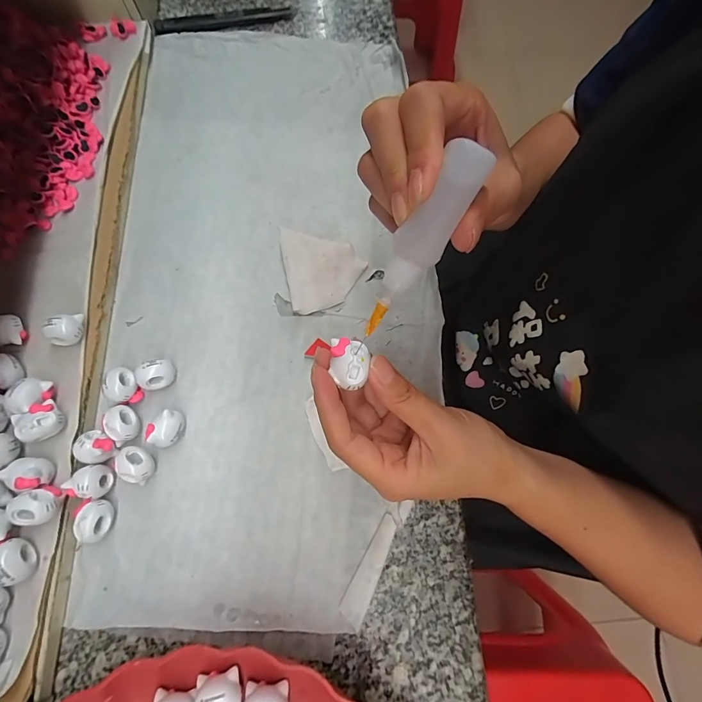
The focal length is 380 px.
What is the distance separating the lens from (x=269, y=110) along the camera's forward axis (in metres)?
0.359

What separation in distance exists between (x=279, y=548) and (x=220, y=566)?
0.131 ft

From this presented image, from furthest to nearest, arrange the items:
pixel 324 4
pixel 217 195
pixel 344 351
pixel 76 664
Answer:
pixel 324 4
pixel 217 195
pixel 76 664
pixel 344 351

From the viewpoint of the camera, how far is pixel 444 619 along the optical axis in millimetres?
243

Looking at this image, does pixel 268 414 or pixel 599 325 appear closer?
pixel 599 325

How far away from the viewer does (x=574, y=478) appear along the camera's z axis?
0.755 feet

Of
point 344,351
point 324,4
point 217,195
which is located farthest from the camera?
point 324,4

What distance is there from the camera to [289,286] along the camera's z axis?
298 mm

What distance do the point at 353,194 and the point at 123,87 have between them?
9.02 inches

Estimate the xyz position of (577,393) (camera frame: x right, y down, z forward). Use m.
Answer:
(0.147, 0.028, 0.246)

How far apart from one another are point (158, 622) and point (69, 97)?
0.419m

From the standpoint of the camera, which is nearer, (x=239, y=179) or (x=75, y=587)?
(x=75, y=587)

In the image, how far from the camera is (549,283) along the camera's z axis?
0.275 metres

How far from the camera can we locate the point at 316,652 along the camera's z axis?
236 millimetres

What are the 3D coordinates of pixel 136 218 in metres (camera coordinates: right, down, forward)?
(-0.185, -0.114, 0.324)

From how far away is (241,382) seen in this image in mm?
282

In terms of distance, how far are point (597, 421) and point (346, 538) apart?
17.8 centimetres

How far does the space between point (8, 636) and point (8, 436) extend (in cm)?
11.4

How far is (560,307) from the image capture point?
26.4 centimetres

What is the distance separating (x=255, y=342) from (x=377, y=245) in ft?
0.428

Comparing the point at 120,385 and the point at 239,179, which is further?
the point at 239,179

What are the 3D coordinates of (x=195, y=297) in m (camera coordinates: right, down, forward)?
(-0.124, -0.043, 0.300)

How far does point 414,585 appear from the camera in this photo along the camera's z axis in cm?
24.9
